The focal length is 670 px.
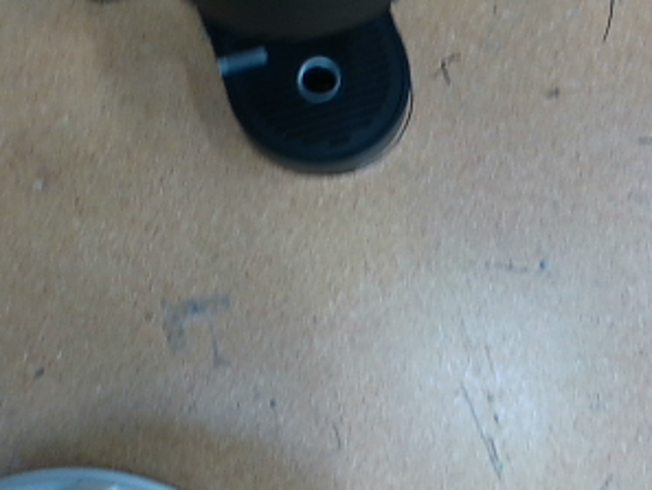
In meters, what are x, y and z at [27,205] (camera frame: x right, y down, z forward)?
(-0.198, -0.026, 0.454)

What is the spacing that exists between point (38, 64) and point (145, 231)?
5.63 inches

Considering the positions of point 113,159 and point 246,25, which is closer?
point 246,25

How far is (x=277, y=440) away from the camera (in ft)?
1.380

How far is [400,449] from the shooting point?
41.7 centimetres

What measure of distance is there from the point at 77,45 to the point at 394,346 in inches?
11.81

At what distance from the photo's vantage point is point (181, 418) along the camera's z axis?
0.426m

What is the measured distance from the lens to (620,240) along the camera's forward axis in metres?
0.432

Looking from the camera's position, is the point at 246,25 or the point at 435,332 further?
the point at 435,332

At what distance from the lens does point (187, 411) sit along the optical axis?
1.399ft

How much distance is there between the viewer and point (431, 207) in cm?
44.2

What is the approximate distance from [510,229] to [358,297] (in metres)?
0.109

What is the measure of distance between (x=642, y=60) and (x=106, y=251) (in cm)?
38.1

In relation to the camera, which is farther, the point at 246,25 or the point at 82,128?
the point at 82,128

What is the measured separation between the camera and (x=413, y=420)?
419 millimetres

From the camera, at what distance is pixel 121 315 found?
0.439 metres

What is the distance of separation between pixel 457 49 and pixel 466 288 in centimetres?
16.5

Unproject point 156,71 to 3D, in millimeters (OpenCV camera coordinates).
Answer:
(-116, -120, 467)

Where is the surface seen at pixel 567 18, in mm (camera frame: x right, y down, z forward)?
(166, -155, 461)

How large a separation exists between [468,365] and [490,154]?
0.140 m

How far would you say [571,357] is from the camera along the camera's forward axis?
0.421 m
